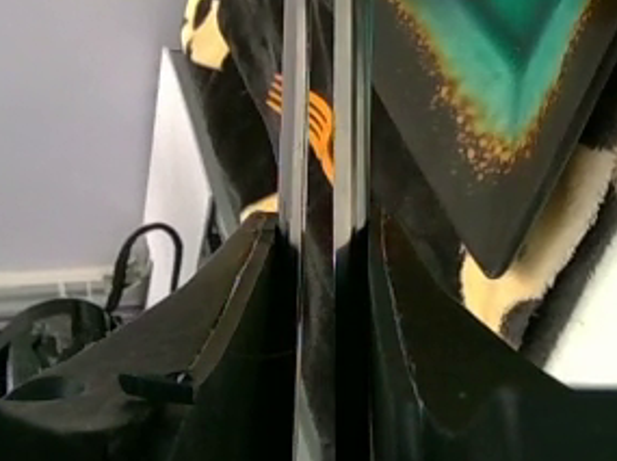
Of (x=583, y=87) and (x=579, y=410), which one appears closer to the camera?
(x=579, y=410)

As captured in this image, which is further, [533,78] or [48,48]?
[48,48]

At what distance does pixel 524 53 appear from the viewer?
0.766 feet

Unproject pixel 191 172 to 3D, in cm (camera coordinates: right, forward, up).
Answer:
(-9.1, 67.4, 4.7)

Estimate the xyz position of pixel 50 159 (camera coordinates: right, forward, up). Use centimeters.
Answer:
(-24.0, 80.7, 6.8)

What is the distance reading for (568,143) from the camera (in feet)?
0.657

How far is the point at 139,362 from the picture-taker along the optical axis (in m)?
0.084

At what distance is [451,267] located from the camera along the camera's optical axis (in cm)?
28.5

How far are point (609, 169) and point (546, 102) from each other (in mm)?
23

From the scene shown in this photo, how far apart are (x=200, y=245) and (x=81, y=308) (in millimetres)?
131

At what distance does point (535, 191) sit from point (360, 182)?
0.097 meters

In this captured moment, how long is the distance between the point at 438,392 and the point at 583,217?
0.527ft

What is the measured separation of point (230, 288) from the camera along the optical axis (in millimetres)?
106

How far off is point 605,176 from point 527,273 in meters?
0.039

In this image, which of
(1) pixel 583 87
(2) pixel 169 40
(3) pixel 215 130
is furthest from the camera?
(2) pixel 169 40

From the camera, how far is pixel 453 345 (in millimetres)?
87

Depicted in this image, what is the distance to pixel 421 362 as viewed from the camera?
0.271 feet

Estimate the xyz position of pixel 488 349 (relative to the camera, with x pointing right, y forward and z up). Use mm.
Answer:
(18, 86, -12)

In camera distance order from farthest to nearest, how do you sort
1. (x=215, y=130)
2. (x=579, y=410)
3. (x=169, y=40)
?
(x=169, y=40)
(x=215, y=130)
(x=579, y=410)

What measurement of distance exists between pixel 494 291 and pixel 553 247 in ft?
0.099

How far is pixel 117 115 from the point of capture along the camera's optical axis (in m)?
0.789

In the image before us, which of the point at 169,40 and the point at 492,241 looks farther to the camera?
the point at 169,40

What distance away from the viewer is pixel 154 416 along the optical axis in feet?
0.206
